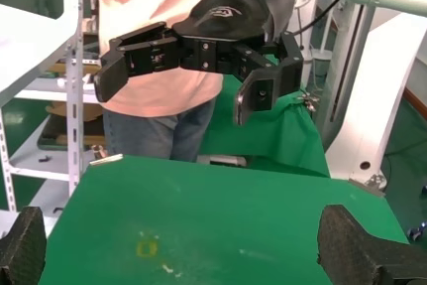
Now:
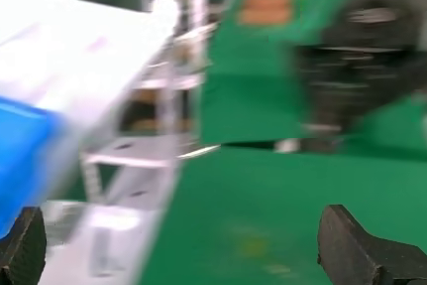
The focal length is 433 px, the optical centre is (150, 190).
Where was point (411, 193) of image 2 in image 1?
[299, 203]
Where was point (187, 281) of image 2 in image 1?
[79, 279]
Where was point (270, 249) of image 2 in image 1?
[164, 251]
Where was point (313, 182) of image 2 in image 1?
[212, 191]
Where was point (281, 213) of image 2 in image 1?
[179, 219]
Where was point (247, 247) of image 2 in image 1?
[141, 249]
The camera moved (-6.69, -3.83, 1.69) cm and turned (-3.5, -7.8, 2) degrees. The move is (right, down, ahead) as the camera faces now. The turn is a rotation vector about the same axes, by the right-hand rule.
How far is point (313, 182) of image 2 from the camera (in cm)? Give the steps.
Same point in image 1: (212, 191)
Lens distortion: small
Corrected for the turn = (212, 191) rotated by (3.5, 7.8, -2) degrees = (273, 161)
Disparity in x = 273 - 313 = -40 px
Pixels from centre = 273 - 150 = 123 px
Depth = (focal length * move right - pixels from centre * move ahead) / disparity = (433 * (-6.69) - 123 * 1.69) / (-40) = (-2896.77 - 207.87) / (-40) = -3104.64 / (-40) = 77.6 cm
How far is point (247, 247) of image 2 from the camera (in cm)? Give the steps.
Same point in image 1: (141, 249)
Lens distortion: small
Corrected for the turn = (141, 249) rotated by (3.5, 7.8, -2) degrees = (202, 222)
Disparity in x = 202 - 247 = -45 px
Pixels from centre = 202 - 150 = 52 px
Depth = (focal length * move right - pixels from centre * move ahead) / disparity = (433 * (-6.69) - 52 * 1.69) / (-45) = (-2896.77 - 87.88) / (-45) = -2984.65 / (-45) = 66.3 cm
